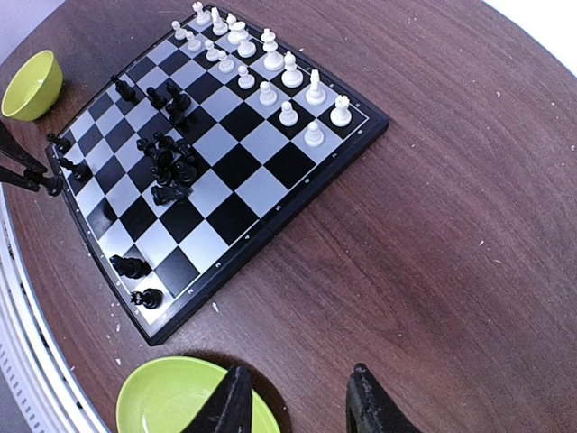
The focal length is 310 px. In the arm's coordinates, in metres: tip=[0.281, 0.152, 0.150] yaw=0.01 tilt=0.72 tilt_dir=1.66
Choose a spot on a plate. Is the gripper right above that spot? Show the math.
Plate: at (165, 392)
Spot straight below the gripper: (310, 338)
Gap right in the image ≈ -0.125 m
Gap up in the image ≈ -0.055 m
Image right, in the arm's axes = (cos(yaw), sin(yaw)) = (cos(0.01), sin(0.01)) = (1.000, 0.010)
Image up, in the arm's axes = (-sin(yaw), cos(yaw)) = (-0.010, 1.000)
Move = gap right × image right + gap up × image up = -0.125 × (1.000, 0.010) + (-0.055) × (-0.010, 1.000) = (-0.124, -0.056) m
Goal = tip + move = (0.281, 0.152) + (-0.124, -0.056) = (0.157, 0.096) m
Distance to move = √((-0.124)² + (-0.056)²) = 0.136 m
Lined up (within 0.02 m)? 0.136 ≥ 0.02, so no
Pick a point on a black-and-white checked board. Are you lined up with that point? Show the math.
Black-and-white checked board: at (261, 175)
Spot straight below the gripper: (310, 338)
Gap right in the image ≈ -0.036 m
Gap up in the image ≈ 0.129 m
Image right, in the arm's axes = (cos(yaw), sin(yaw)) = (cos(0.01), sin(0.01)) = (1.000, 0.010)
Image up, in the arm's axes = (-sin(yaw), cos(yaw)) = (-0.010, 1.000)
Move = gap right × image right + gap up × image up = -0.036 × (1.000, 0.010) + 0.129 × (-0.010, 1.000) = (-0.037, 0.129) m
Goal = tip + move = (0.281, 0.152) + (-0.037, 0.129) = (0.244, 0.281) m
Distance to move = √((-0.037)² + 0.129²) = 0.134 m
Lined up (within 0.02 m)? 0.134 ≥ 0.02, so no
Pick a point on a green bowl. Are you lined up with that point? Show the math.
Green bowl: at (42, 94)
Spot straight below the gripper: (310, 338)
Gap right in the image ≈ -0.337 m
Gap up in the image ≈ 0.266 m
Image right, in the arm's axes = (cos(yaw), sin(yaw)) = (cos(0.01), sin(0.01)) = (1.000, 0.010)
Image up, in the arm's axes = (-sin(yaw), cos(yaw)) = (-0.010, 1.000)
Move = gap right × image right + gap up × image up = -0.337 × (1.000, 0.010) + 0.266 × (-0.010, 1.000) = (-0.340, 0.263) m
Goal = tip + move = (0.281, 0.152) + (-0.340, 0.263) = (-0.059, 0.415) m
Distance to move = √((-0.340)² + 0.263²) = 0.430 m
Lined up (within 0.02 m)? 0.430 ≥ 0.02, so no
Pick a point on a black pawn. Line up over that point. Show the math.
Black pawn: at (81, 170)
Spot straight below the gripper: (310, 338)
Gap right in the image ≈ -0.228 m
Gap up in the image ≈ 0.148 m
Image right, in the arm's axes = (cos(yaw), sin(yaw)) = (cos(0.01), sin(0.01)) = (1.000, 0.010)
Image up, in the arm's axes = (-sin(yaw), cos(yaw)) = (-0.010, 1.000)
Move = gap right × image right + gap up × image up = -0.228 × (1.000, 0.010) + 0.148 × (-0.010, 1.000) = (-0.229, 0.146) m
Goal = tip + move = (0.281, 0.152) + (-0.229, 0.146) = (0.052, 0.298) m
Distance to move = √((-0.229)² + 0.146²) = 0.272 m
Already lined up (within 0.02 m)? 0.272 ≥ 0.02, so no
